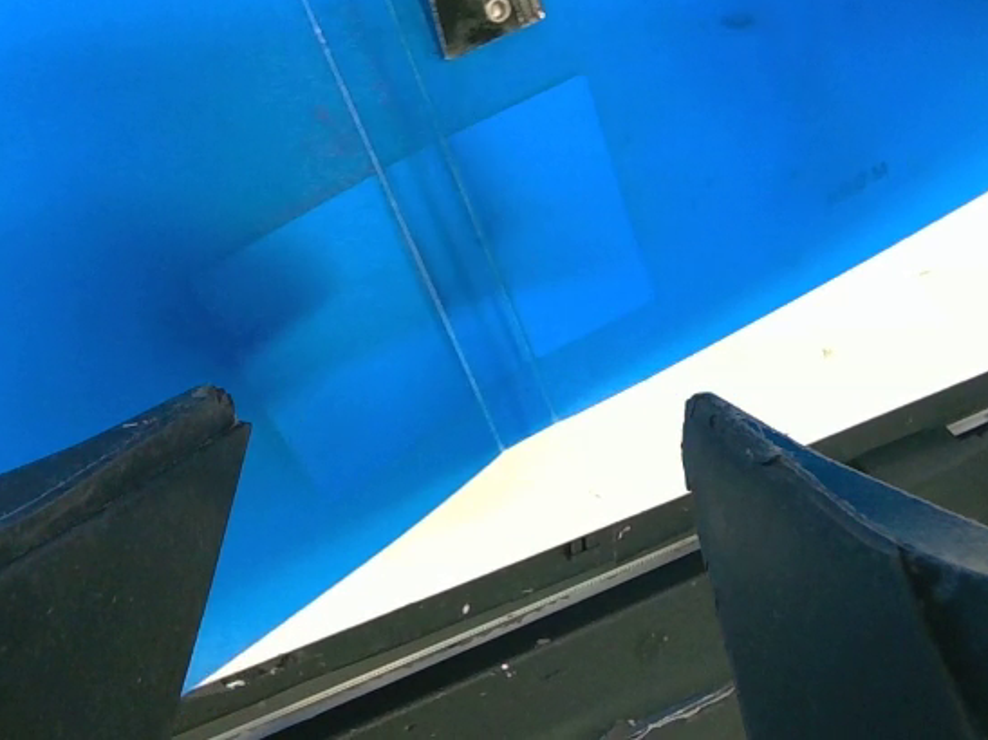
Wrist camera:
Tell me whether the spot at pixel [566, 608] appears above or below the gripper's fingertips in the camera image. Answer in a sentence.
In the camera image, the spot at pixel [566, 608] is below the gripper's fingertips.

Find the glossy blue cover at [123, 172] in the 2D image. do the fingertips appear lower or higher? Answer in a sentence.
In the 2D image, the fingertips appear lower than the glossy blue cover at [123, 172].

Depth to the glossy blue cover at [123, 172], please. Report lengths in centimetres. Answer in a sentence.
The camera is separated from the glossy blue cover at [123, 172] by 17.2 cm.

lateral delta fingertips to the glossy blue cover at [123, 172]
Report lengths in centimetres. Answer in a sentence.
The sideways correction needed to align the end effector with the glossy blue cover at [123, 172] is 7.5 cm left.

